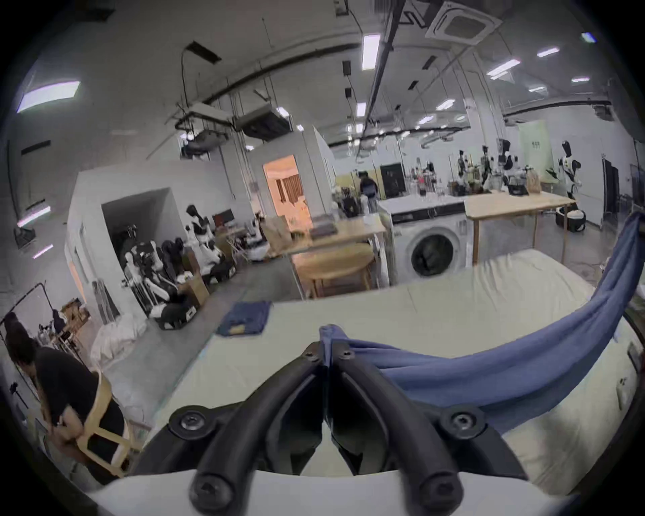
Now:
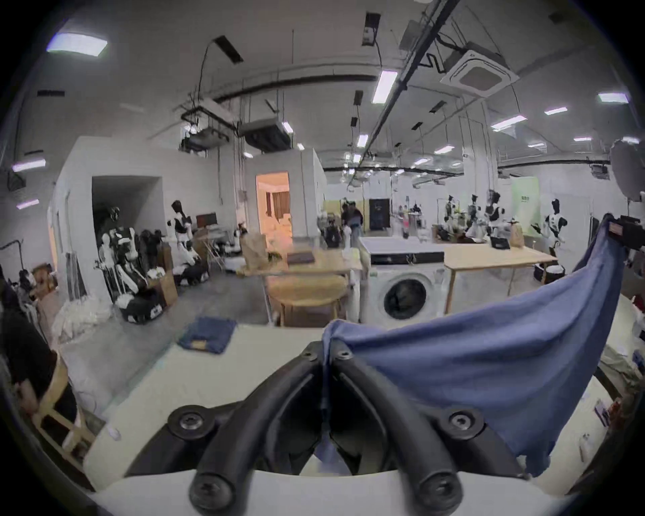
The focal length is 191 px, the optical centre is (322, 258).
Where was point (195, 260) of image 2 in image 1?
[220, 257]
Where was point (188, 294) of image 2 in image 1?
[219, 291]
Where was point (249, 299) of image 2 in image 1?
[279, 285]
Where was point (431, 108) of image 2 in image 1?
[423, 65]
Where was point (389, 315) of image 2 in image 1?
[419, 273]
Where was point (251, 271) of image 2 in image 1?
[277, 252]
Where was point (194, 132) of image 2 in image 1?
[191, 138]
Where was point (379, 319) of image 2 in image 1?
[409, 279]
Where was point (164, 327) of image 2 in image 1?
[201, 326]
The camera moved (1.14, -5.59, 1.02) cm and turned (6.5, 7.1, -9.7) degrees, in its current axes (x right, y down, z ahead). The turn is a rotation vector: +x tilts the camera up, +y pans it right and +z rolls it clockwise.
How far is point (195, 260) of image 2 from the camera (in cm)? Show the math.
Match in image 1: (220, 257)
Lens distortion: too large to triangulate
Estimated depth ≈ 302.8 cm
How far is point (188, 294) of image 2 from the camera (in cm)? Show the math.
Match in image 1: (219, 291)
Lens distortion: too large to triangulate
Estimated depth ≈ 258.4 cm
